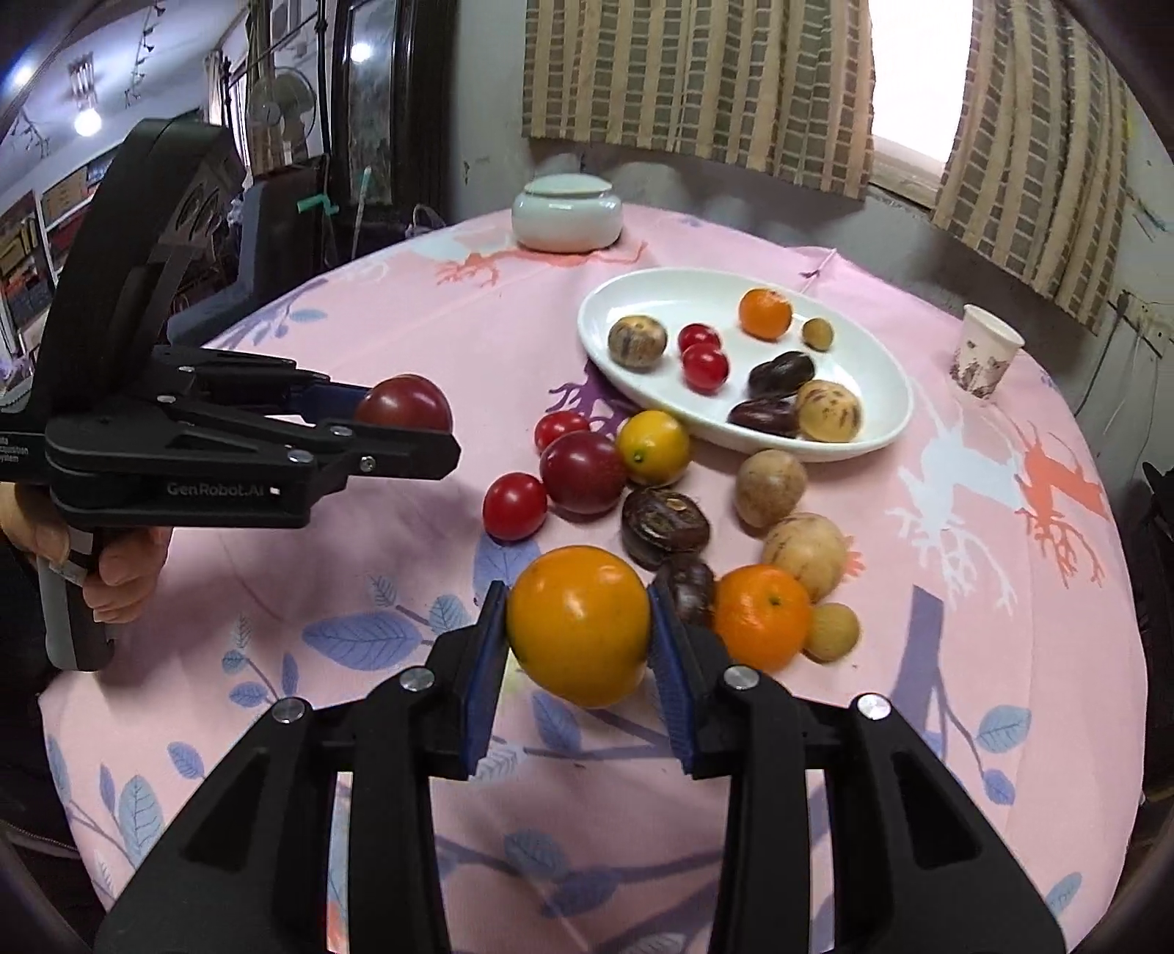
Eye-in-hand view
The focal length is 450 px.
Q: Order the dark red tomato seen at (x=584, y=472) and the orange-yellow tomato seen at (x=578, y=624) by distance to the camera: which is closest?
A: The orange-yellow tomato.
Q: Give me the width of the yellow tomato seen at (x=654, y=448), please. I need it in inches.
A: 1.4 in.
